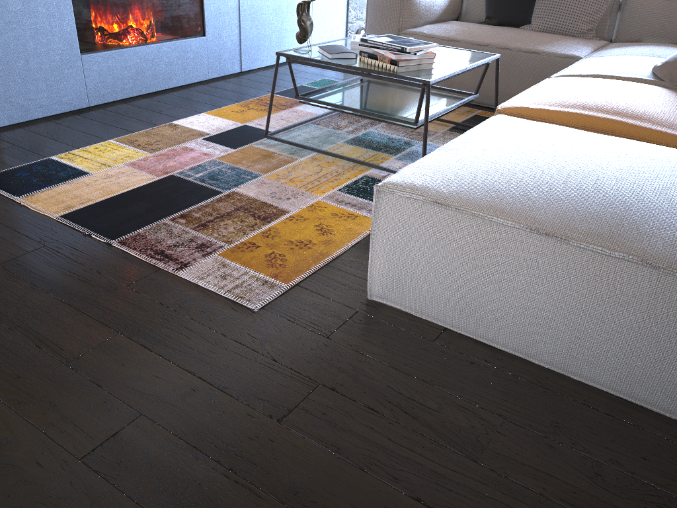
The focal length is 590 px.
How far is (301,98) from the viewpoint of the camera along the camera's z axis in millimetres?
2676

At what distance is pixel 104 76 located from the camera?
311 cm

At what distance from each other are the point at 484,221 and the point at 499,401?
412 millimetres

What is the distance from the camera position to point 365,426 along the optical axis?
48.5 inches

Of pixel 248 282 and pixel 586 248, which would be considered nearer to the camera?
pixel 586 248

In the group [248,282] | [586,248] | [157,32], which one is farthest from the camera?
[157,32]

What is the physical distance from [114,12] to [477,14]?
92.4 inches

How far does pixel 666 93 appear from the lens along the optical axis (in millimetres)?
2240

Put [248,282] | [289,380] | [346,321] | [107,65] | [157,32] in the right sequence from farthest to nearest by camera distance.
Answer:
[157,32] > [107,65] > [248,282] > [346,321] > [289,380]

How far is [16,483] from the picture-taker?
42.1 inches

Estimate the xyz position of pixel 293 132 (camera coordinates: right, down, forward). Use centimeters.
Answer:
(-22, -62, 290)

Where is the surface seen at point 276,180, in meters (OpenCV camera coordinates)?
(-0.25, -0.31, 2.35)

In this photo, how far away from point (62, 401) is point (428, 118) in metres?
1.64

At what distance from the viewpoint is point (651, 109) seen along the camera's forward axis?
6.68ft

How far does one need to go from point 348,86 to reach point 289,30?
1.52 meters

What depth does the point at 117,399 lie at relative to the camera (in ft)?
4.16

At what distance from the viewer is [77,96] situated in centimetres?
302

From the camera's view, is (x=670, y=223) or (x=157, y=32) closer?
(x=670, y=223)

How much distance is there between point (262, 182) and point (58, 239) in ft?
2.58

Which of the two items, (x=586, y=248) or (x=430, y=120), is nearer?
(x=586, y=248)

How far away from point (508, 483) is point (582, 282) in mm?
453

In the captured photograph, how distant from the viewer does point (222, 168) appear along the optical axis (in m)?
2.44

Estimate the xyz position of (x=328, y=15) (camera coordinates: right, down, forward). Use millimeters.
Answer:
(-75, -1891, 4577)
